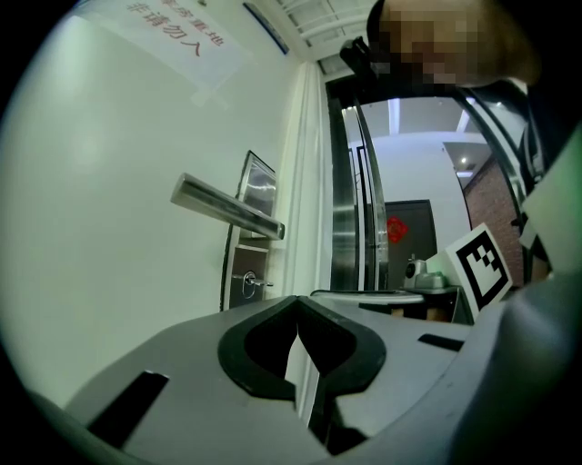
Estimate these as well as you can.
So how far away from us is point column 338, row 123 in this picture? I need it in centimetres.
66 cm
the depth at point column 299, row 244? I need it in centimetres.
25 cm
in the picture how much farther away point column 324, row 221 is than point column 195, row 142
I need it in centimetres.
19 cm
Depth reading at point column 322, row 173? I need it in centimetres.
34 cm
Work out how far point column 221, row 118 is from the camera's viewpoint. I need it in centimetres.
15 cm
